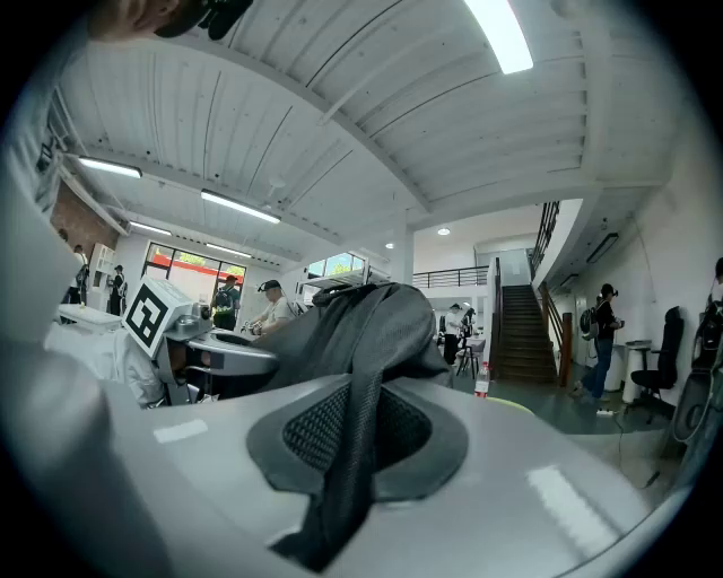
Measure how much further back the spot at pixel (472, 369) is relative to the spot at pixel (258, 148). (Unit: m) 1.4 m
So is the spot at pixel (355, 131) further from the camera than 0.5 m, would you say? yes
What's the distance to the spot at pixel (428, 291) from the camera position? (Unit: m) 7.5 m
The spot at pixel (477, 306) or the spot at pixel (341, 211): which one is farther away from the camera? the spot at pixel (477, 306)
Depth to the spot at pixel (315, 251), please. (Unit: m) 4.0 m
how far apart the spot at pixel (477, 306) and the spot at pixel (428, 291)
(Unit: m) 2.2 m
